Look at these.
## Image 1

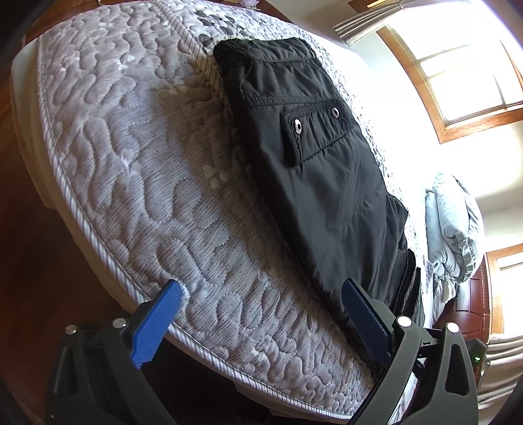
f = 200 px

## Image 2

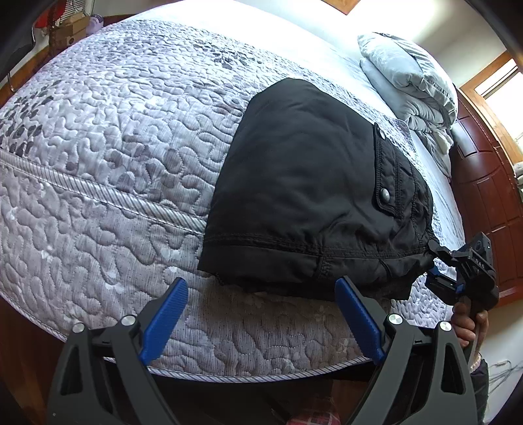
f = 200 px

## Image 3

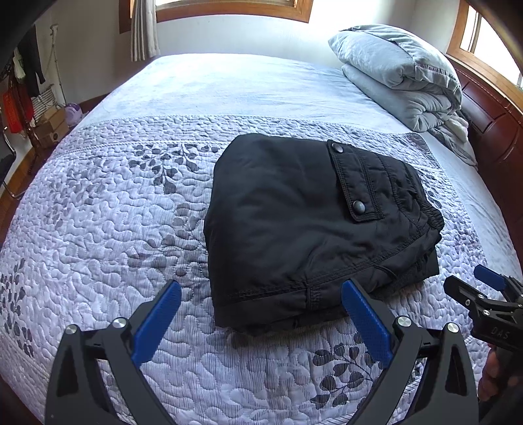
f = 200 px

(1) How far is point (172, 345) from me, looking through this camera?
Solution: 17.3 cm.
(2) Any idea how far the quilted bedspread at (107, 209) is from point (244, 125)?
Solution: 36.2 cm.
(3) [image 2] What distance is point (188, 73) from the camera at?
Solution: 27.4 cm.
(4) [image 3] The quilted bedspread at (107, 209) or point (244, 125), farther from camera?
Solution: Point (244, 125).
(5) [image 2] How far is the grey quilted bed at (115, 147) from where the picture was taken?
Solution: 17.6 cm.
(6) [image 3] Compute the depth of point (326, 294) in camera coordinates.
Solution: 16.5 cm.
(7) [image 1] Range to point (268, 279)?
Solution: 17.6 cm.
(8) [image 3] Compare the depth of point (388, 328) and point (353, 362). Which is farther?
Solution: Point (353, 362).
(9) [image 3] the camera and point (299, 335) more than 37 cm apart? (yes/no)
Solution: No.
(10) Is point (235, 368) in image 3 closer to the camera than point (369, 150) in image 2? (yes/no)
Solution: Yes.
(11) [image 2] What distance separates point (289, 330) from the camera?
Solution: 19.6 cm.
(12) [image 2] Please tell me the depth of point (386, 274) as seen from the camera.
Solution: 17.4 cm.
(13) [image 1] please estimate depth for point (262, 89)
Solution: 13.5 cm.
